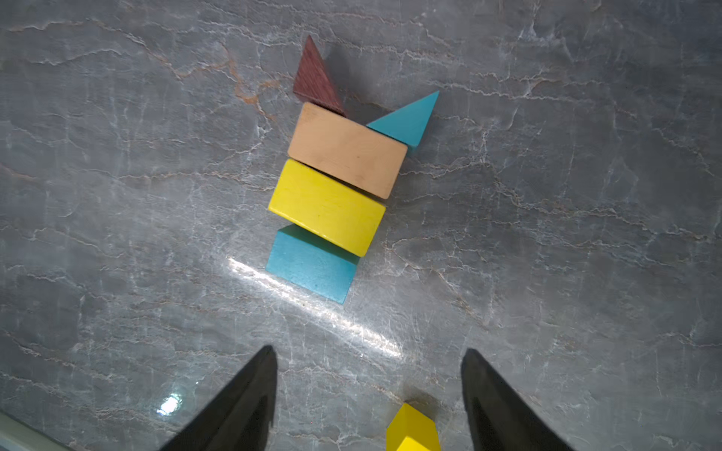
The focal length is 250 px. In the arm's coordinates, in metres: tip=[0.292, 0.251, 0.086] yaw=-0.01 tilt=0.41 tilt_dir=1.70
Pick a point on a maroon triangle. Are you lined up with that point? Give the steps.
Maroon triangle: at (314, 88)
Going straight down, the gripper lands at: (374, 292)
Gap right in the image ≈ -0.032 m
Gap up in the image ≈ 0.113 m
Image right, in the arm's axes = (cos(yaw), sin(yaw)) = (cos(-0.01), sin(-0.01)) = (1.000, -0.010)
Image up, in the arm's axes = (-sin(yaw), cos(yaw)) = (0.010, 1.000)
Move = gap right · image right + gap up · image up = -0.032 · (1.000, -0.010) + 0.113 · (0.010, 1.000) = (-0.031, 0.113) m
Goal = tip + move = (0.292, 0.251) + (-0.031, 0.113) = (0.261, 0.364) m
Distance to move = √((-0.031)² + 0.113²) = 0.117 m
Lined up (within 0.02 m)? 0.117 ≥ 0.02, so no
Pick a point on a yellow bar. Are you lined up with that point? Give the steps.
Yellow bar: at (317, 202)
Going straight down, the gripper lands at: (374, 292)
Gap right in the image ≈ -0.031 m
Gap up in the image ≈ 0.057 m
Image right, in the arm's axes = (cos(yaw), sin(yaw)) = (cos(-0.01), sin(-0.01)) = (1.000, -0.010)
Image up, in the arm's axes = (-sin(yaw), cos(yaw)) = (0.010, 1.000)
Move = gap right · image right + gap up · image up = -0.031 · (1.000, -0.010) + 0.057 · (0.010, 1.000) = (-0.030, 0.057) m
Goal = tip + move = (0.292, 0.251) + (-0.030, 0.057) = (0.262, 0.308) m
Distance to move = √((-0.030)² + 0.057²) = 0.064 m
Lined up (within 0.02 m)? 0.064 ≥ 0.02, so no
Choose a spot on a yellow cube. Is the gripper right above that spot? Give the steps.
Yellow cube: at (412, 434)
Going straight down, the gripper lands at: (374, 292)
Gap right in the image ≈ 0.025 m
Gap up in the image ≈ -0.078 m
Image right, in the arm's axes = (cos(yaw), sin(yaw)) = (cos(-0.01), sin(-0.01)) = (1.000, -0.010)
Image up, in the arm's axes = (-sin(yaw), cos(yaw)) = (0.010, 1.000)
Move = gap right · image right + gap up · image up = 0.025 · (1.000, -0.010) + (-0.078) · (0.010, 1.000) = (0.024, -0.078) m
Goal = tip + move = (0.292, 0.251) + (0.024, -0.078) = (0.316, 0.173) m
Distance to move = √(0.024² + (-0.078)²) = 0.082 m
Lined up (within 0.02 m)? 0.082 ≥ 0.02, so no
